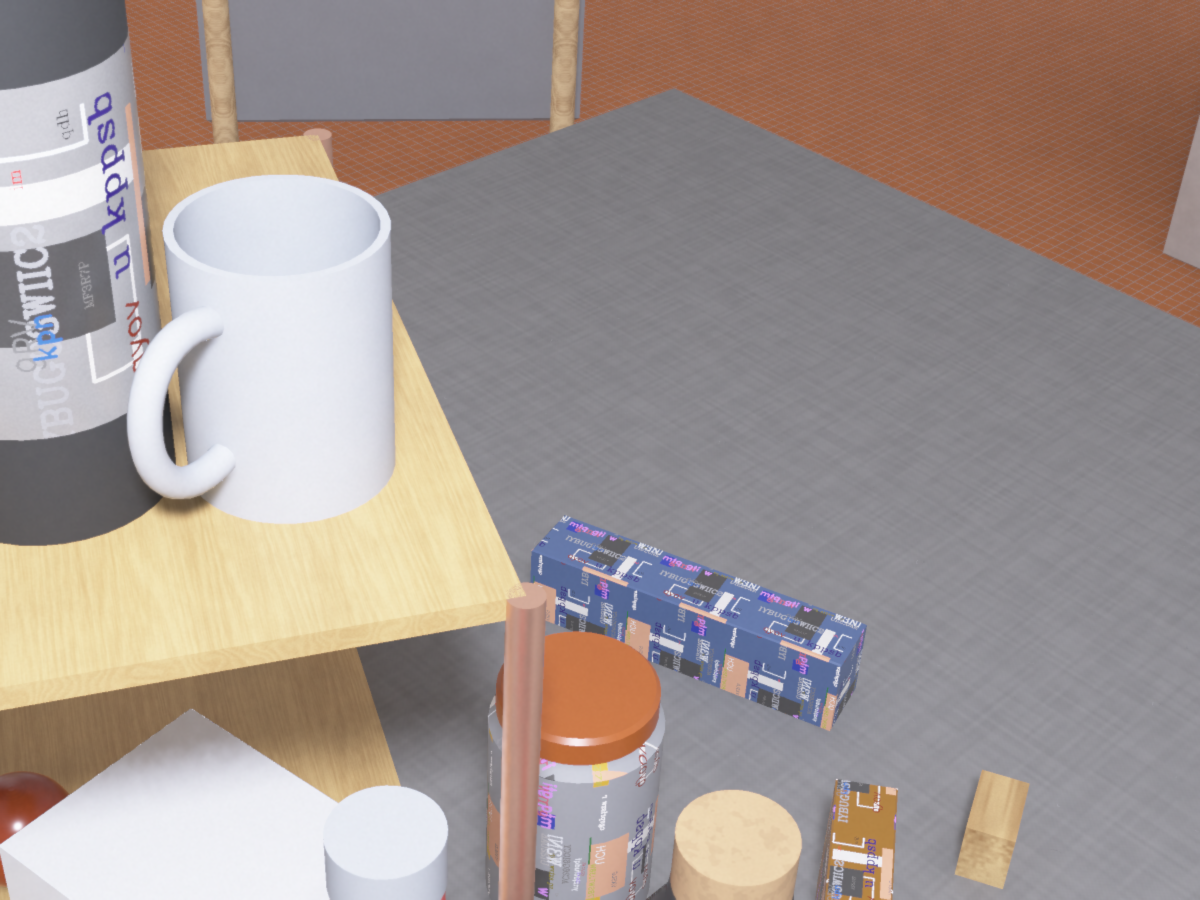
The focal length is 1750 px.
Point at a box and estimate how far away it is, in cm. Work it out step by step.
Position in the image: (700, 621)
Opposite edges: (531, 559), (856, 681)
Span in the image = sqrt((856 - 531)^2 + (681 - 559)^2) = 347 px
True span ≈ 18.1 cm
Distance from the camera = focal length * true span / span in the image = 1750 * 18.1 / 347 = 91.3 cm
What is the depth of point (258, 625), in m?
0.51
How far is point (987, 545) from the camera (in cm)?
101.9
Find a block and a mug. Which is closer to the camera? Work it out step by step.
Block: at (992, 829), depth ≈ 79.5 cm
Mug: at (273, 351), depth ≈ 51.7 cm
Compare the depths: 51.7 < 79.5
Closer: mug
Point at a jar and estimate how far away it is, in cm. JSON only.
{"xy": [588, 771], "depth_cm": 70.7}
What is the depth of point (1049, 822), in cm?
84.3
